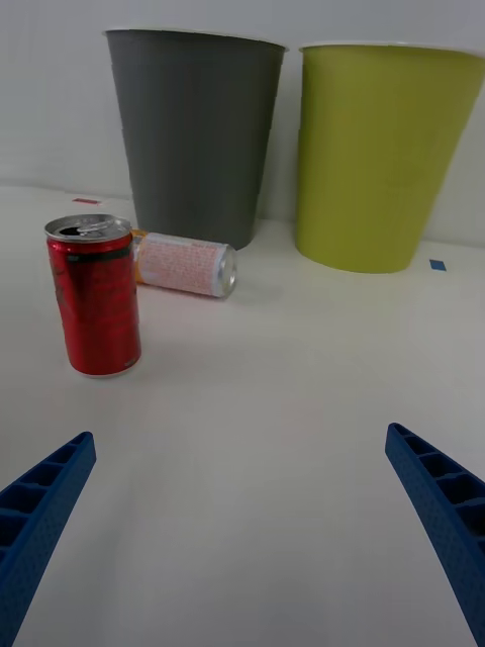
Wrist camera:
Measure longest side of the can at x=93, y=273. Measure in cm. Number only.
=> 11.1
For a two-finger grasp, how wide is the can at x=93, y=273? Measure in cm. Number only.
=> 5.0
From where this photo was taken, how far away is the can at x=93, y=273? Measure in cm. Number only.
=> 23.9
